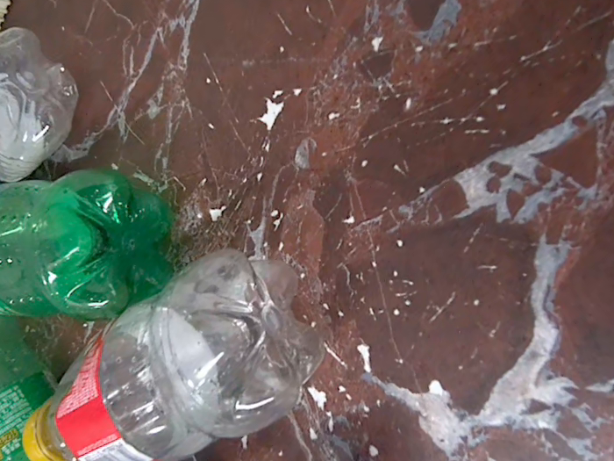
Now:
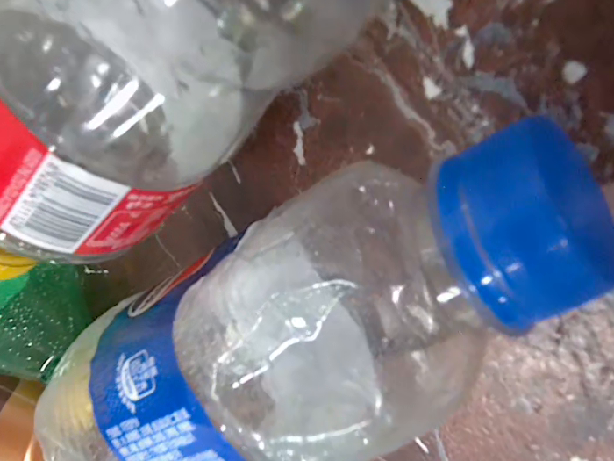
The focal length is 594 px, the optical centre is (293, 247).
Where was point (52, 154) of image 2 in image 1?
[122, 439]
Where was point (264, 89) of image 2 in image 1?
[226, 435]
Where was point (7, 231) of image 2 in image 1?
out of view
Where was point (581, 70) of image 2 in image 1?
[376, 451]
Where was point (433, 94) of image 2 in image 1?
[313, 437]
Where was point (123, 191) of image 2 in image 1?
[148, 459]
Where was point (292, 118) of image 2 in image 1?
hidden
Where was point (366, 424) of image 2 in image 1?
out of view
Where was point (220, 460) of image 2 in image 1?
out of view
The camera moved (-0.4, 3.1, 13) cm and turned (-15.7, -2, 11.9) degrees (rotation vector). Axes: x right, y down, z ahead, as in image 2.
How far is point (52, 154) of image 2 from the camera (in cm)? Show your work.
Match in image 1: (122, 439)
Lens distortion: small, but non-square pixels can throw off triangulation
Estimated depth ≈ 10.5 cm
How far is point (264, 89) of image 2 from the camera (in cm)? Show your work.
Match in image 1: (226, 435)
Lens distortion: small, but non-square pixels can throw off triangulation
Estimated depth ≈ 9.8 cm
